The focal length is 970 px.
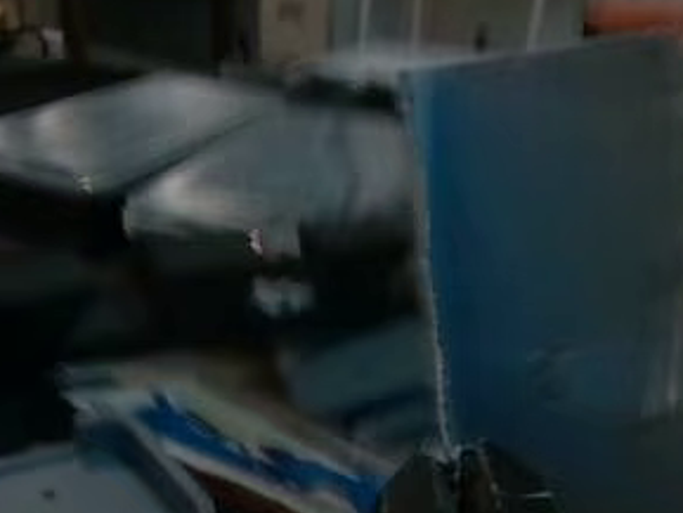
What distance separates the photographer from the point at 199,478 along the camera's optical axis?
0.218 meters

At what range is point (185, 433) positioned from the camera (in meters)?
0.230

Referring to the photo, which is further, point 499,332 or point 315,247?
point 315,247

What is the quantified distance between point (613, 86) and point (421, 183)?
2.9cm

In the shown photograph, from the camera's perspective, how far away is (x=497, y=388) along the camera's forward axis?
133 millimetres

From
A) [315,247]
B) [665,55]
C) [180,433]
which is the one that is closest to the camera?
[665,55]

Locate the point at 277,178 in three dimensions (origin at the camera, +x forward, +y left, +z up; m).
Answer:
(0.375, 0.024, 0.029)

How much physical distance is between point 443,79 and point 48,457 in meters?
0.127

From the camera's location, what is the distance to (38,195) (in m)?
0.389

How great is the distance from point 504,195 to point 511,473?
4.9cm

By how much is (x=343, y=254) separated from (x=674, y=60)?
170 mm

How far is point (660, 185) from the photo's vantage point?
128 mm

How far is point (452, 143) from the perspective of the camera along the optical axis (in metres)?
0.134

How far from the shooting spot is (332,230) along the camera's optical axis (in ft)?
0.970

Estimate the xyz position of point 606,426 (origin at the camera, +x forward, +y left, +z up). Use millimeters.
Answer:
(129, -37, -24)

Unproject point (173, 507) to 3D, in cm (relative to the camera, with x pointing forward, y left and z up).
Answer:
(19.8, 3.5, -5.3)

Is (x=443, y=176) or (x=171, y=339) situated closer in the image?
(x=443, y=176)

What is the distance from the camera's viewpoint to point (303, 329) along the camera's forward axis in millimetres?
296

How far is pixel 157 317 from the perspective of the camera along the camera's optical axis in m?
0.263

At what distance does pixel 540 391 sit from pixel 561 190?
0.028 m

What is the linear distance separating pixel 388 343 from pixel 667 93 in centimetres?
18.3

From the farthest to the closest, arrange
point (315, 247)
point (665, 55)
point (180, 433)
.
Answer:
point (315, 247)
point (180, 433)
point (665, 55)
